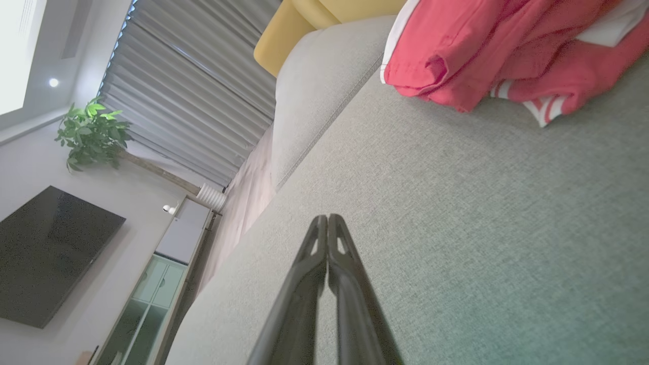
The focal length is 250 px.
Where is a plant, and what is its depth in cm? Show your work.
Position in the image: (92, 135)
Edge pixels: (90, 100), (94, 163)
Span in the image = √((94 − 90)² + (163 − 100)²) = 63 px
True span ≈ 73.8 cm
Depth = focal length × true span / span in the image = 250 × 73.8 / 63 = 292.9 cm
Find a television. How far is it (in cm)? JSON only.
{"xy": [46, 254], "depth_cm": 189.9}
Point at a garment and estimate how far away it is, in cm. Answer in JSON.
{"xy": [507, 46], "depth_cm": 12.7}
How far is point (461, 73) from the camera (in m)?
0.14
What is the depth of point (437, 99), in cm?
15.5
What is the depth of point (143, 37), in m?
2.98
